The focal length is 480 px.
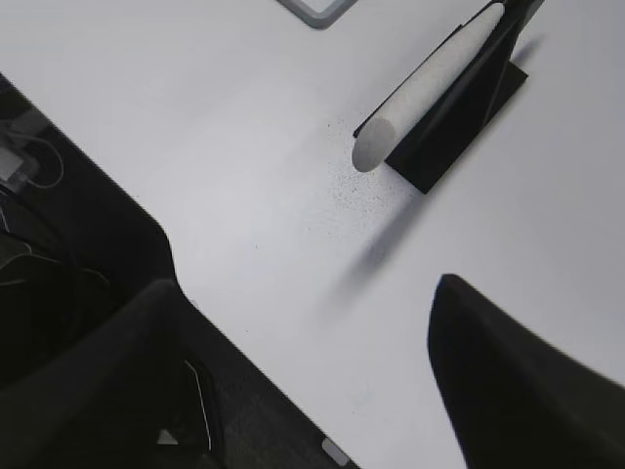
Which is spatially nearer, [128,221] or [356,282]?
[356,282]

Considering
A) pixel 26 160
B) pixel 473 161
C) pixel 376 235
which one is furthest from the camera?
pixel 26 160

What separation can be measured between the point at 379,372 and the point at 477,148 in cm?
20.1

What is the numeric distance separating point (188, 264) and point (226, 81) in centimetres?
15.6

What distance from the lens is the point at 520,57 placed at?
439mm

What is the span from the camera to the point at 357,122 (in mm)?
397

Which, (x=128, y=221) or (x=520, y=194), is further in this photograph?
(x=128, y=221)

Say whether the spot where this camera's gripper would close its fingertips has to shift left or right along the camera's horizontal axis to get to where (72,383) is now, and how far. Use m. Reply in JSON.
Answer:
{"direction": "left", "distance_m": 0.036}

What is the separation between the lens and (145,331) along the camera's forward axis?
0.094 m

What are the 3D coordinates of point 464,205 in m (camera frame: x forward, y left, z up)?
(0.382, -0.119, 0.009)

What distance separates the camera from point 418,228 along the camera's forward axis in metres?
0.371

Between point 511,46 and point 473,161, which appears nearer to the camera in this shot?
point 511,46

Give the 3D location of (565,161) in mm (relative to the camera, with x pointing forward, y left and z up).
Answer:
(406, -212, 46)

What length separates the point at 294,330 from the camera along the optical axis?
0.334 meters

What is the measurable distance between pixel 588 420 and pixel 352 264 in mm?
292

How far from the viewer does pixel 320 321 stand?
33.8 cm

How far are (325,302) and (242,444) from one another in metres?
0.832

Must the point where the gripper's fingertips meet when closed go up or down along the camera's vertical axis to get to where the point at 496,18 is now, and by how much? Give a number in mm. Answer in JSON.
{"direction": "up", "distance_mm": 139}

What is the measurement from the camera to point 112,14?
0.405 m

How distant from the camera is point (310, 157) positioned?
38.2cm

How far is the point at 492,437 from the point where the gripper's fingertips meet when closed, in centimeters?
4.9

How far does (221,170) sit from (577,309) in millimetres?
289

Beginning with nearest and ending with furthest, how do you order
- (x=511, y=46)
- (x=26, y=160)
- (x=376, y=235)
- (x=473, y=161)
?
(x=511, y=46)
(x=376, y=235)
(x=473, y=161)
(x=26, y=160)

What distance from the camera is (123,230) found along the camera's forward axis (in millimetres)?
1172

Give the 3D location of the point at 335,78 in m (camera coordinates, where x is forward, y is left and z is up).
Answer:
(0.409, -0.018, 0.118)

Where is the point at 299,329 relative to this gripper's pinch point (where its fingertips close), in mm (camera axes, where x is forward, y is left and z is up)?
(214, 9, -53)

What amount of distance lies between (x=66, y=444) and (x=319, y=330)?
0.278 m
